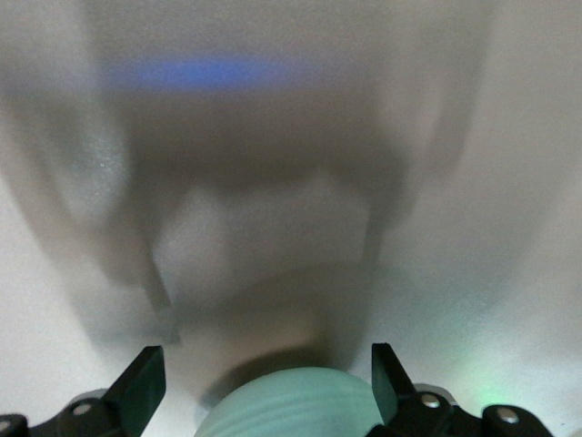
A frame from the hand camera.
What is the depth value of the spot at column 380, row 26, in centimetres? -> 10.4
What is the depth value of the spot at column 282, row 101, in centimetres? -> 11.1
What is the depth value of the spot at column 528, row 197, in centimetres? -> 16.2
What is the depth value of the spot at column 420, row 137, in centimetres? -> 13.0
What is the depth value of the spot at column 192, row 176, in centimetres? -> 11.9
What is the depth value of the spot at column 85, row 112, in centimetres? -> 10.1
